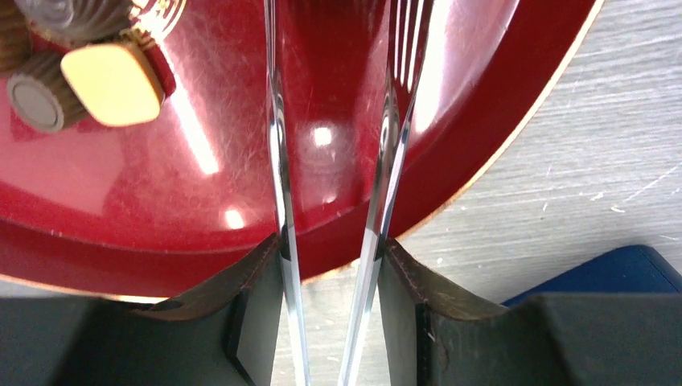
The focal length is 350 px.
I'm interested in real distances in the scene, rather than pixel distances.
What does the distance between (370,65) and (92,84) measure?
9.6cm

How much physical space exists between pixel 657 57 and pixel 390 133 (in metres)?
0.105

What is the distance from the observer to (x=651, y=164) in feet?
0.537

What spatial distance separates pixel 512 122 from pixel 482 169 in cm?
1.9

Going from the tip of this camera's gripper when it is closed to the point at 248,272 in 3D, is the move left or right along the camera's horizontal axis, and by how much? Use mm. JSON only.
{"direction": "left", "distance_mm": 22}

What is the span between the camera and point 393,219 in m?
0.154

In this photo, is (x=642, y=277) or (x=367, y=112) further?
(x=642, y=277)

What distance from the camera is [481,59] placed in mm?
126

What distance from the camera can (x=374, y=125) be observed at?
143mm

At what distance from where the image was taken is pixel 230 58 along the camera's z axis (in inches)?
4.93

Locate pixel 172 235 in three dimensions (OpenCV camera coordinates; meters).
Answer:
(-0.086, 0.020, 0.180)

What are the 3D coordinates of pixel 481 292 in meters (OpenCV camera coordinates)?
(0.095, 0.062, 0.227)

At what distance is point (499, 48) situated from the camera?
121mm

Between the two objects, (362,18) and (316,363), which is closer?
(362,18)

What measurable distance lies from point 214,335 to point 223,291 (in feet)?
0.069

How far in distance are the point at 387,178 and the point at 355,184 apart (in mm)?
29

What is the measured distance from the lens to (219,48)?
0.123m

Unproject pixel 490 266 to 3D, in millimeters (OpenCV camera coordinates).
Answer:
(94, 42, 210)

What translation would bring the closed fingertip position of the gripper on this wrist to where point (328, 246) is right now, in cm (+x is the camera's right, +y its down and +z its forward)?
(-0.1, 0.6, 2.0)

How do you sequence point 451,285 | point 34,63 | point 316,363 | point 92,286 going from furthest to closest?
point 316,363 → point 92,286 → point 34,63 → point 451,285

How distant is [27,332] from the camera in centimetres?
3.2

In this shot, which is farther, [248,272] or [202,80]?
[202,80]

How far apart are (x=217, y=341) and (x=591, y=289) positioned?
0.724 feet

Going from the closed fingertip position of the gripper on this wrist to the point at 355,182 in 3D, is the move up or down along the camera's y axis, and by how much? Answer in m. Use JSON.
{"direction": "up", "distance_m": 0.025}

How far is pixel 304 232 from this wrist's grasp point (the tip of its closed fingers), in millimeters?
33

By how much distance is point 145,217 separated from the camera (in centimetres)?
17.3

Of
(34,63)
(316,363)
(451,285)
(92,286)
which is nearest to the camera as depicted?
(451,285)
